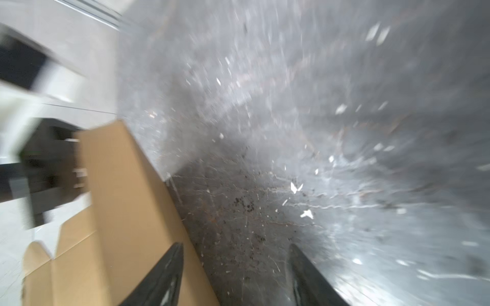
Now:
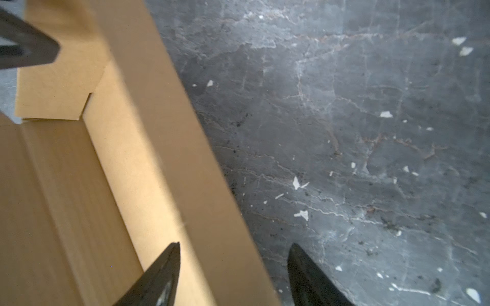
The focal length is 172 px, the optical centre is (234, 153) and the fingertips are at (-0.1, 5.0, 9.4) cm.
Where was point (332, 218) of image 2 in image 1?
[332, 211]
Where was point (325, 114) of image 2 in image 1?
[295, 127]
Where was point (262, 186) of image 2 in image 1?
[270, 197]
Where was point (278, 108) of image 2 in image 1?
[264, 135]
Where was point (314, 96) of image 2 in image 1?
[284, 117]
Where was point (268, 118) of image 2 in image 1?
[260, 145]
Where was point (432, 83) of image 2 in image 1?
[367, 71]
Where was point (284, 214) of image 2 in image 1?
[293, 217]
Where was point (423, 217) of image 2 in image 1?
[417, 188]
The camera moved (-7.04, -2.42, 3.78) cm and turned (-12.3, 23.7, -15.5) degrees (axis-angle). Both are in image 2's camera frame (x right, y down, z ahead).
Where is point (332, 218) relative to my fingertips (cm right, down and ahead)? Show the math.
Same point in image 1: (332, 211)
Lens distortion: small
With the camera's turn undone = (332, 211) rotated by (12.3, -23.7, 15.5) degrees = (239, 179)
Parallax in x = 239 - 332 = -93 px
Pixels from centre = 239 - 234 = 5 px
Depth = (focal length * move right - pixels from centre * move ahead) / parallax = (172 * (-7.04) - 5 * 3.78) / (-93) = (-1210.88 - 18.9) / (-93) = -1229.78 / (-93) = 13.2 cm
Right of the camera: about 7.6 cm
Down from the camera: about 4.7 cm
Offset = (right, down, depth) - fingertips = (7.6, 4.7, 13.2) - (-0.1, 5.0, 9.4) = (7.7, -0.3, 3.8) cm
Between the fingers? no
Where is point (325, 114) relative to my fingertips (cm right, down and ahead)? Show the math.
Same point in image 1: (295, 127)
Lens distortion: small
With the camera's turn undone = (295, 127) rotated by (12.3, -23.7, 15.5) degrees = (233, 98)
Parallax in x = 233 - 325 = -92 px
Pixels from centre = 233 - 234 = -1 px
Depth = (focal length * move right - pixels from centre * move ahead) / parallax = (172 * (-7.04) - (-1) * 3.78) / (-92) = (-1210.88 - (-3.78)) / (-92) = -1207.1 / (-92) = 13.1 cm
Right of the camera = (x - centre x) * depth / focal length = (325 - 234) * 13.1 / 172 = 6.9 cm
Down from the camera = (y - centre y) * depth / focal length = (114 - 153) * 13.1 / 172 = -3.0 cm
Offset = (right, down, depth) - fingertips = (6.9, -3.0, 13.1) - (-0.1, 5.0, 9.4) = (7.0, -8.0, 3.7) cm
Between the fingers? no
